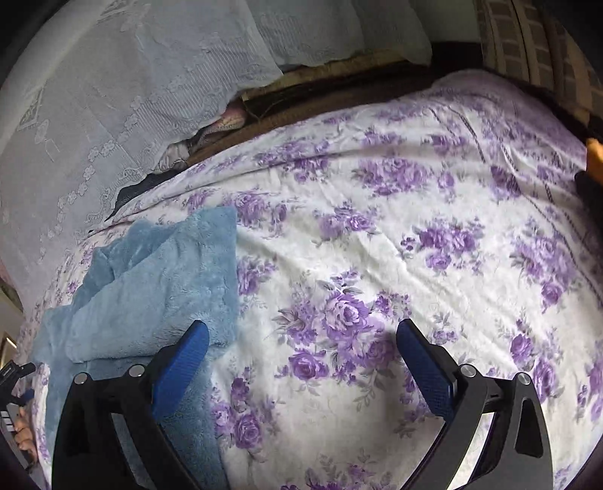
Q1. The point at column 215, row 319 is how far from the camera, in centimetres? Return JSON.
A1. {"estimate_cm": 12.8}

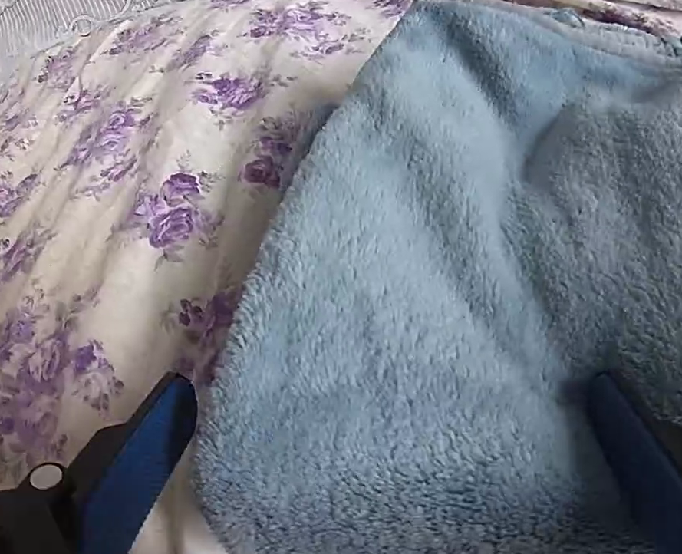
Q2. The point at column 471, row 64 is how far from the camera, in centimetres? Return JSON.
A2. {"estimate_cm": 16.0}

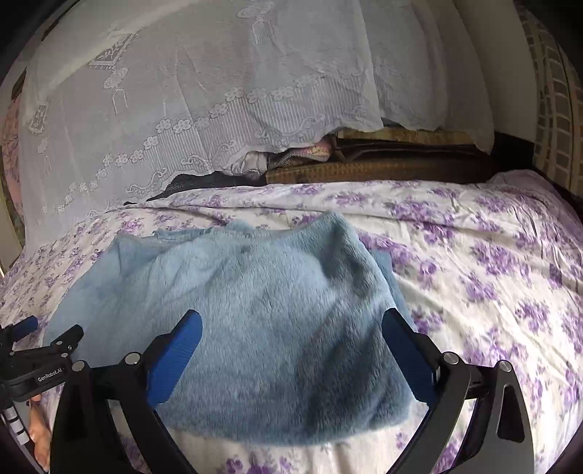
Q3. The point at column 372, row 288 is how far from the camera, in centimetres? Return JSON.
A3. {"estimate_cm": 14.8}

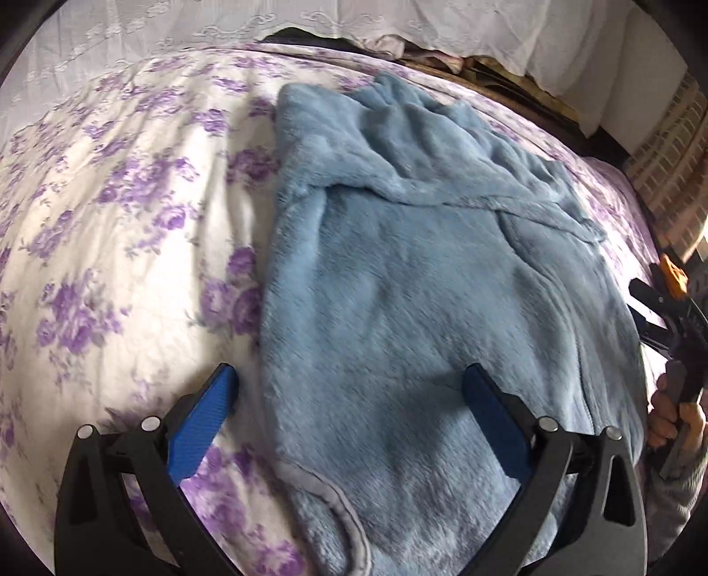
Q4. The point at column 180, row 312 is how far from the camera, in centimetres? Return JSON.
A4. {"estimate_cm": 10.3}

